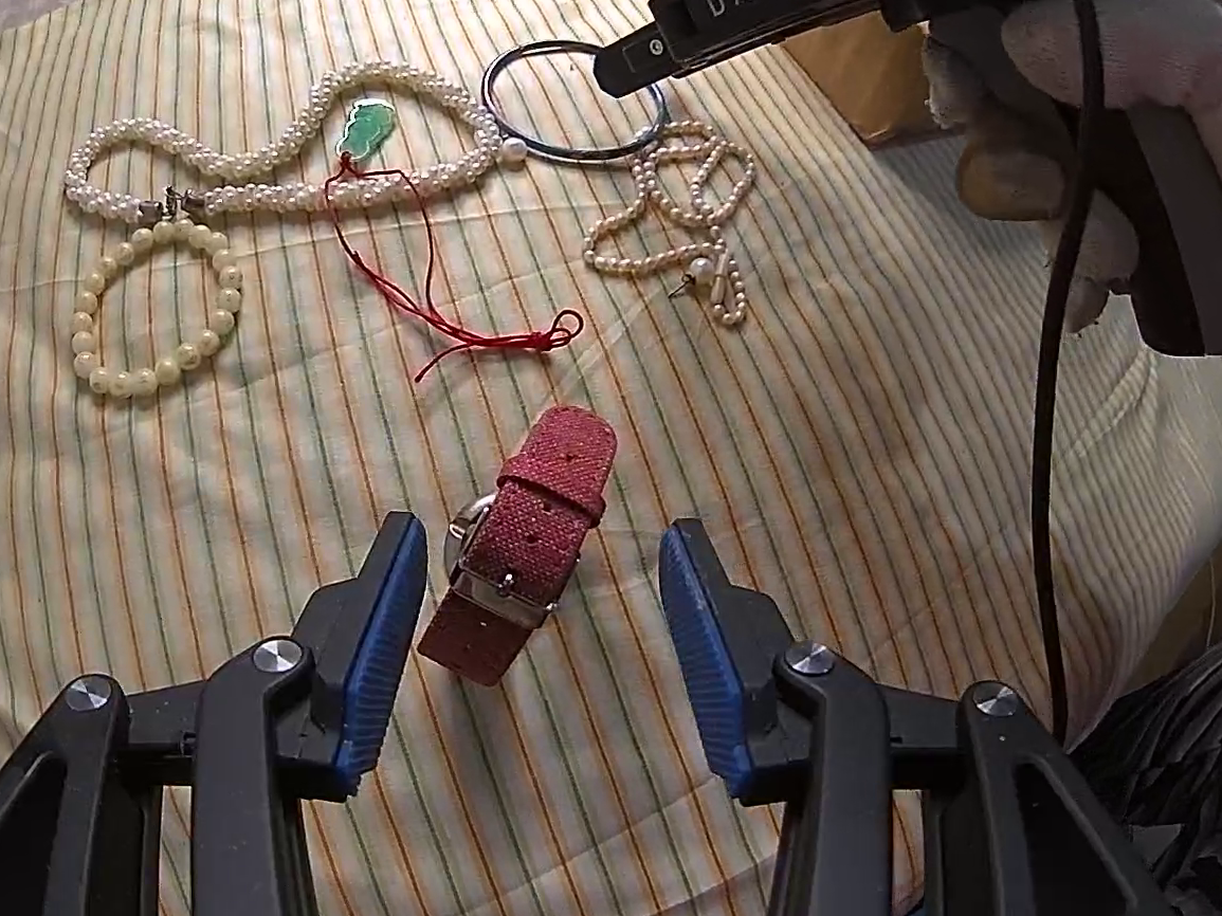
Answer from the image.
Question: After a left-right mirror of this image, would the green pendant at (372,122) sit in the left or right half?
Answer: Right

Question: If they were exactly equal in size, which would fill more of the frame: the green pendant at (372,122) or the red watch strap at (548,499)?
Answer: The red watch strap

